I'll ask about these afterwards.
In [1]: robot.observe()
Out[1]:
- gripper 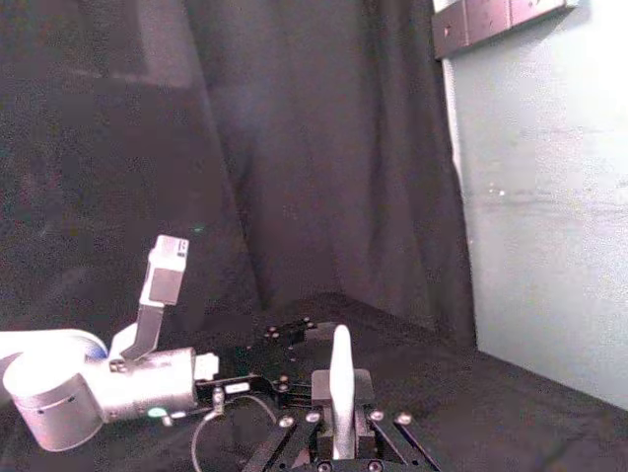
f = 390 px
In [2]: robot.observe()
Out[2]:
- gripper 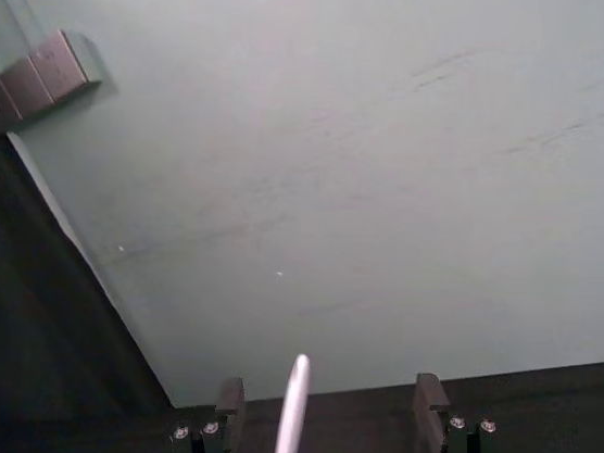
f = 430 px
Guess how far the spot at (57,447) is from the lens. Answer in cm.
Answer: The camera is 59.4cm from the spot at (57,447).
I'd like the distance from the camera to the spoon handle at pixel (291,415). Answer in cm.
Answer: 21.9cm or so.
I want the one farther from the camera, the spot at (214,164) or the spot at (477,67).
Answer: The spot at (214,164) is the farther one.
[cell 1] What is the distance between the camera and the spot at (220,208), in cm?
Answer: 79.6cm from the camera.
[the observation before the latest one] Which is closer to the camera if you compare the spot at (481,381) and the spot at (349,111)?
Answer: That would be the spot at (481,381).
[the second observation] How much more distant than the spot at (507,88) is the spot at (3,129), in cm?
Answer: Just about 22.9cm.
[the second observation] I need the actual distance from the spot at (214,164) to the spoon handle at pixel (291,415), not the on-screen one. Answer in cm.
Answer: My estimate is 59.4cm.
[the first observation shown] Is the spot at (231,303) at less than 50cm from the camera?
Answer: Nope
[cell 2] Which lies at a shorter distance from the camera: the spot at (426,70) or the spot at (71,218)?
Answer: The spot at (426,70), by the look of it.
